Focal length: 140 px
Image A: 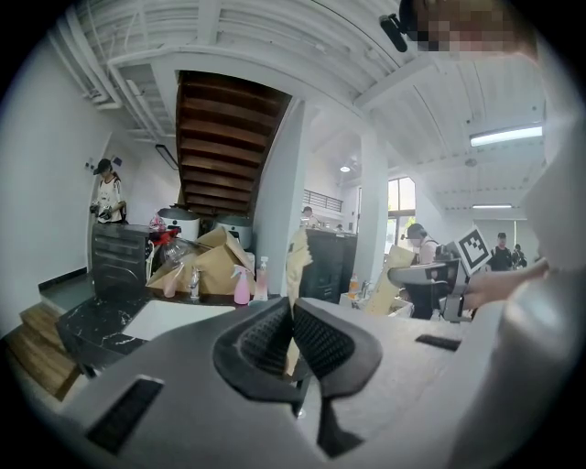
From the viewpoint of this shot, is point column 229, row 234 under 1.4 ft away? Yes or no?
no
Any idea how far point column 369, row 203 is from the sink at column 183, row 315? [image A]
5.9 ft
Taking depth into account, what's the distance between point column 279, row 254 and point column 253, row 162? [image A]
4.9 ft
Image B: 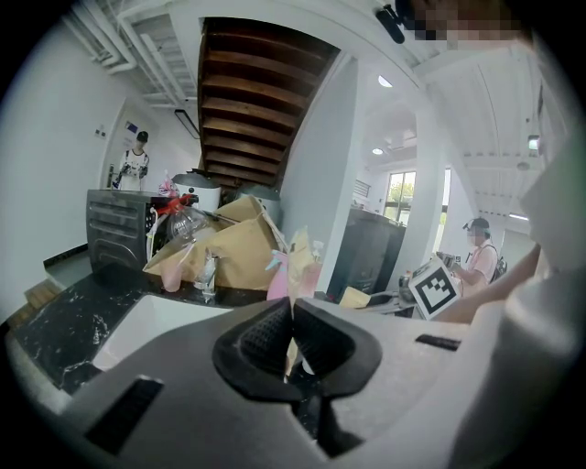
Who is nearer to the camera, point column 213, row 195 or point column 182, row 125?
point column 213, row 195
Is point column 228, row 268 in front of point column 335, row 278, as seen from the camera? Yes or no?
yes
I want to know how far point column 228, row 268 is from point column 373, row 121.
6.3 ft
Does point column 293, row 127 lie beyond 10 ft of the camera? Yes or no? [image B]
no
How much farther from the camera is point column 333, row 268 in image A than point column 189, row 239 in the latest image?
2.6 ft
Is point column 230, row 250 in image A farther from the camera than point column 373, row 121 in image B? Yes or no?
no
